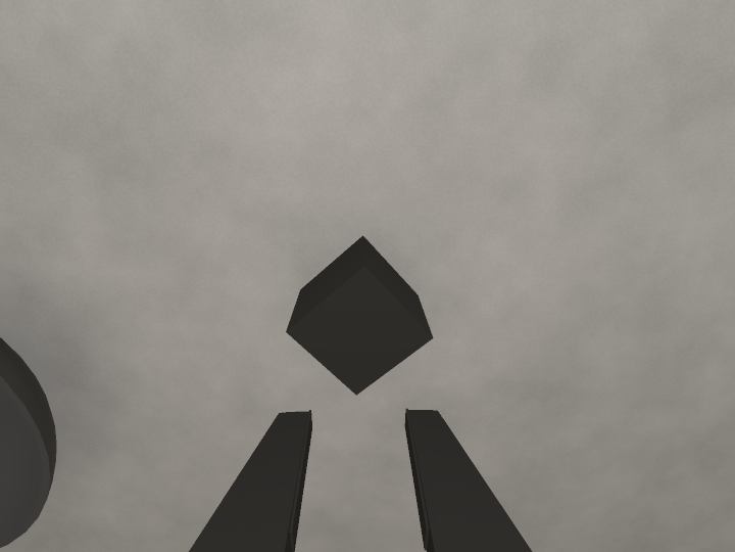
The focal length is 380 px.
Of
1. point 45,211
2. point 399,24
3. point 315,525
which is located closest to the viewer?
point 399,24

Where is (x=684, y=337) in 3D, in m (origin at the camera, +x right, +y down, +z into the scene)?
(0.168, 0.033, 0.203)

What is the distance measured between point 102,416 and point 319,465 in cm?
12.5

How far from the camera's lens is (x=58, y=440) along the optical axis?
0.716 ft

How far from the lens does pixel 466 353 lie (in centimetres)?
20.3

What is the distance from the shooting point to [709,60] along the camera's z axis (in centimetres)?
15.5

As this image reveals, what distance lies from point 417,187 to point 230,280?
99 mm

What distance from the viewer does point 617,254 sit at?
18.5cm

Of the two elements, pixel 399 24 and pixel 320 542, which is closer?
pixel 399 24

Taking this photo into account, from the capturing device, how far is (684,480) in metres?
0.243

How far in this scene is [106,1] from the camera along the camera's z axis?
143mm

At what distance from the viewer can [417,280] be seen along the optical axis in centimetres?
18.7

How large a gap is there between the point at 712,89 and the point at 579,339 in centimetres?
12.3

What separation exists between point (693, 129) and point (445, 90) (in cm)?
10.9

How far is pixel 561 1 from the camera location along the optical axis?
0.146 meters

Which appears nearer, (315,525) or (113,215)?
(113,215)

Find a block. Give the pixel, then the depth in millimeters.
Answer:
(358, 317), 148 millimeters

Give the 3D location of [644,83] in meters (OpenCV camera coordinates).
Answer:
(0.114, -0.079, 0.157)
